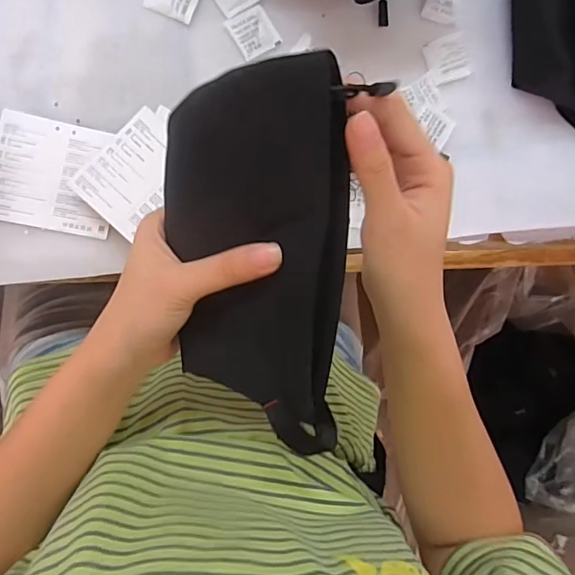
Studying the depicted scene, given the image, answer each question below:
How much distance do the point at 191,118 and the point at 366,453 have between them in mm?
346

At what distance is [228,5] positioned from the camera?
15.62 inches

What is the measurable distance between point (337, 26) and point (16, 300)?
0.43 m

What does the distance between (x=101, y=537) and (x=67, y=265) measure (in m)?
0.23

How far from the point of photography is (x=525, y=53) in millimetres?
446

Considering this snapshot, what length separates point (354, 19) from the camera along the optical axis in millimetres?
425

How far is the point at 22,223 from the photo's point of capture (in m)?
0.38

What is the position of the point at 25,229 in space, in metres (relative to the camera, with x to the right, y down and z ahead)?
(-0.218, -0.050, 0.386)

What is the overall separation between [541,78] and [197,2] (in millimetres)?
331

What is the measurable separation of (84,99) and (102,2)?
8.3cm

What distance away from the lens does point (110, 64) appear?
385 mm

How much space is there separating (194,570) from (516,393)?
1165mm

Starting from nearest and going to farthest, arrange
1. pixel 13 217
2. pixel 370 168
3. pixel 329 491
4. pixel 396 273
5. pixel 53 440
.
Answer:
pixel 370 168 < pixel 396 273 < pixel 53 440 < pixel 329 491 < pixel 13 217

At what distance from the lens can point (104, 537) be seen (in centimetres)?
25.6

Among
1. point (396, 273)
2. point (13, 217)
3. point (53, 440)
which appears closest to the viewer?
point (396, 273)

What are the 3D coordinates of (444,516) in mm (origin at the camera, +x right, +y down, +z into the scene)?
(108, 155, 357)

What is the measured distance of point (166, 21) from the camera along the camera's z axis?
15.31 inches

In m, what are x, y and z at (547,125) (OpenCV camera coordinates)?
(0.258, -0.165, 0.469)

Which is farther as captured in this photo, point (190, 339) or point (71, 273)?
point (71, 273)

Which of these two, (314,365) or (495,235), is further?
(495,235)

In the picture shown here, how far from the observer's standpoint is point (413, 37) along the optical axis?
1.437 ft

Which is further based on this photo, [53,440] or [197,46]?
[197,46]

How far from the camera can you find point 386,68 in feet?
1.43
